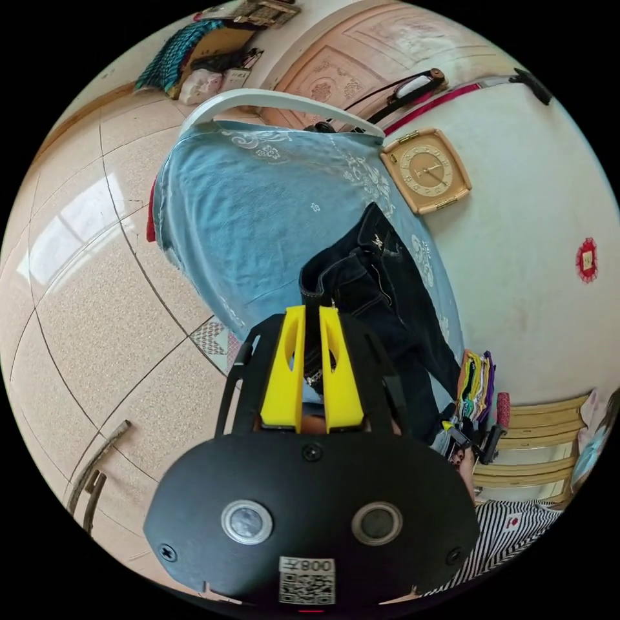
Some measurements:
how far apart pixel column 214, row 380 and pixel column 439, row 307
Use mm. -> ~1475 mm
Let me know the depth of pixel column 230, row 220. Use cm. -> 32.4 cm from the camera.
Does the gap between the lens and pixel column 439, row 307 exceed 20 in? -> yes
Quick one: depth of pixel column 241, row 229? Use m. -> Its depth is about 0.336 m.
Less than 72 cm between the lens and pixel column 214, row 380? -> no
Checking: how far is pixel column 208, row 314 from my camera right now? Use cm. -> Close to 96.1 cm.
